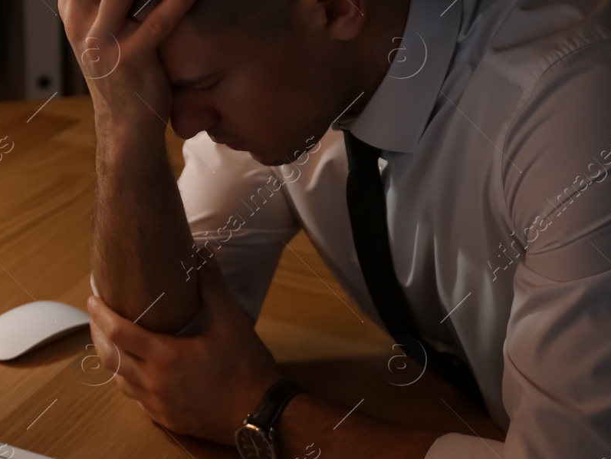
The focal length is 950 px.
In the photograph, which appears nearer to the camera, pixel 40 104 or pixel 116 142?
pixel 116 142

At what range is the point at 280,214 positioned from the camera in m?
1.32

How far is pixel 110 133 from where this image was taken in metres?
1.13

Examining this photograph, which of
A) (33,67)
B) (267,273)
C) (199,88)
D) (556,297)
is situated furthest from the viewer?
(33,67)

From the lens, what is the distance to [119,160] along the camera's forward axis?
1121mm

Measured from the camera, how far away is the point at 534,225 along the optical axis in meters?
0.96

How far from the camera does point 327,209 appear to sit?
4.21 feet

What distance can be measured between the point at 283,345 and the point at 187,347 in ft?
0.58

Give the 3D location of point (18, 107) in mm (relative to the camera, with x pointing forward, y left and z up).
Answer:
(1733, 534, 227)

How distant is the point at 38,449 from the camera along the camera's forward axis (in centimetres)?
95

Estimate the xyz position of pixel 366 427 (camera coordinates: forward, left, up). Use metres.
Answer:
(0.96, -0.06, -0.20)

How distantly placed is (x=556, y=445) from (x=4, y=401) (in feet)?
1.86

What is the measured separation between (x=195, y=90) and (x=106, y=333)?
295mm

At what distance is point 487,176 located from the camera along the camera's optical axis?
3.47ft

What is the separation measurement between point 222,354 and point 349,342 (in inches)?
8.5

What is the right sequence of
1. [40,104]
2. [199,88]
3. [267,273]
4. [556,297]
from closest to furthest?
[556,297] → [199,88] → [267,273] → [40,104]

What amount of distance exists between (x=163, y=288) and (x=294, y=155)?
23cm

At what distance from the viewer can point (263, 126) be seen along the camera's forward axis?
1.10 m

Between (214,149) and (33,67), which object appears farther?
(33,67)

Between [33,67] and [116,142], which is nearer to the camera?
[116,142]

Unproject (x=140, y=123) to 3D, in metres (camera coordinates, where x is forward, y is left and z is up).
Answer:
(1.09, 0.19, 0.12)

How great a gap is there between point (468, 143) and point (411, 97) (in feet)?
0.29

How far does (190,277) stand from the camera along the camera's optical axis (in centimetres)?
111
